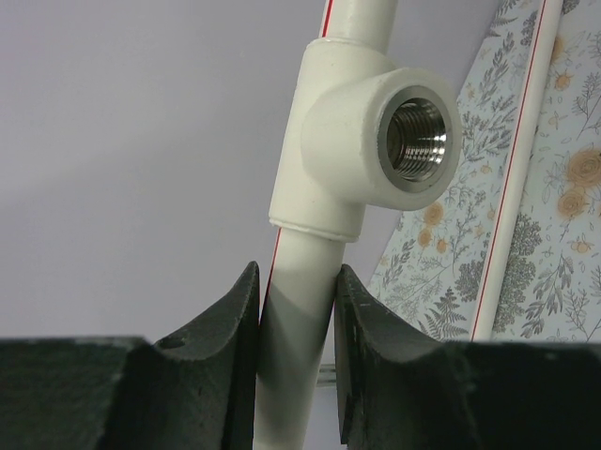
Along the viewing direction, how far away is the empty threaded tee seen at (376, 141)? 9.4 centimetres.
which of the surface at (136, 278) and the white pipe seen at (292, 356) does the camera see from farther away The surface at (136, 278).
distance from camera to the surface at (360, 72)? 11.4 centimetres.
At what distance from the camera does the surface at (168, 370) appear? 4.3 centimetres.
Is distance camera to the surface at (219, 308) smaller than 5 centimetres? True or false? False.
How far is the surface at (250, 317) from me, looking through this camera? 9.3 centimetres.
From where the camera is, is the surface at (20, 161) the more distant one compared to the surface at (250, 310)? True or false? True.
